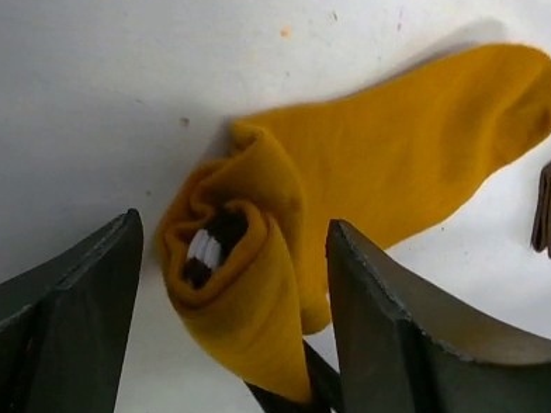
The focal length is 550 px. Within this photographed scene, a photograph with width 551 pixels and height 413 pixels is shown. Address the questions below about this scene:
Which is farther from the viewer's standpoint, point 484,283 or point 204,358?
point 484,283

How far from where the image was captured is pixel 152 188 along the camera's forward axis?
0.16 metres

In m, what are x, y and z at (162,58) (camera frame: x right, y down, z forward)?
(-0.030, -0.040, 0.144)

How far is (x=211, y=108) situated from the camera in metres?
0.16

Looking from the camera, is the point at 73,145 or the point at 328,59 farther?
the point at 328,59

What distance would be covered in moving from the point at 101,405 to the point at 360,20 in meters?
0.14

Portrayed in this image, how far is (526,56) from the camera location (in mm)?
247

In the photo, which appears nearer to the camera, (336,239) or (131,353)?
(336,239)

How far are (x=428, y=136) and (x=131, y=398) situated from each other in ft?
0.51

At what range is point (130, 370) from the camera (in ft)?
0.59

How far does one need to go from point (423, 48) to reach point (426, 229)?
0.316ft

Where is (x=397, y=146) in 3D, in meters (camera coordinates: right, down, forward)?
(0.049, -0.024, 0.223)

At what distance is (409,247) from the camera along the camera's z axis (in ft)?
0.89

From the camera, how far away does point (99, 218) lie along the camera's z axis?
150 millimetres

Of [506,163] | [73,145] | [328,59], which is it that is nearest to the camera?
[73,145]

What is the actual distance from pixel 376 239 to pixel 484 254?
12.7cm

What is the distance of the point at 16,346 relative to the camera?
75 millimetres

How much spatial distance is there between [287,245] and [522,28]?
0.18m

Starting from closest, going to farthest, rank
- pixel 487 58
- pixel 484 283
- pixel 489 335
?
pixel 489 335 < pixel 487 58 < pixel 484 283

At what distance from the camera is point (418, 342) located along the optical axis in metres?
0.07

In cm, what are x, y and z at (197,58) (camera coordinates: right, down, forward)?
(-2.2, -4.2, 15.1)

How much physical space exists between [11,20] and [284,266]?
9.7 cm

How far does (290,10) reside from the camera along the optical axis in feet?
0.55
